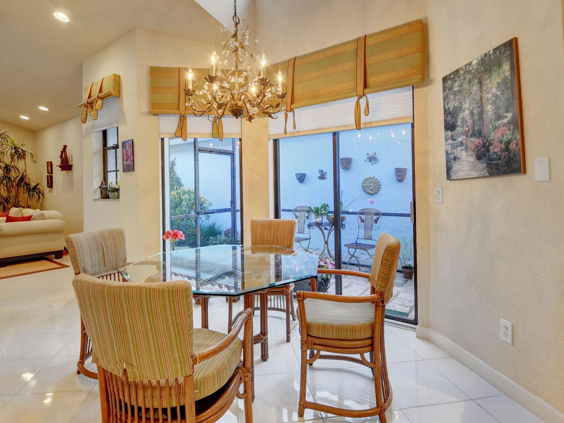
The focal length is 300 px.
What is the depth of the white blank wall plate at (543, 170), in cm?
147.0
